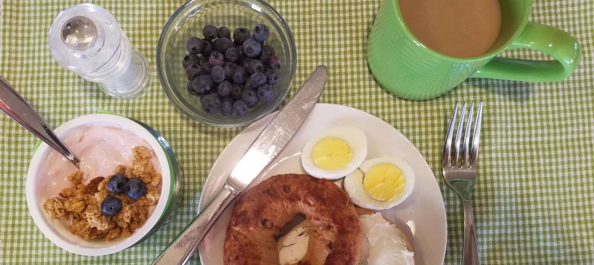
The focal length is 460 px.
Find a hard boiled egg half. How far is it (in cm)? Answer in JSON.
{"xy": [380, 183], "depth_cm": 32.2}
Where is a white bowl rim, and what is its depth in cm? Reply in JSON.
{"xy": [136, 234], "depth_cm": 29.2}
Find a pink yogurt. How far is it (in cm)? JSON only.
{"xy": [90, 156], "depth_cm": 31.5}
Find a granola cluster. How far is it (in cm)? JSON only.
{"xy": [96, 191], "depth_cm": 31.1}
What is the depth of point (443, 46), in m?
0.28
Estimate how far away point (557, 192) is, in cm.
34.8
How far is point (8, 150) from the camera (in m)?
0.35
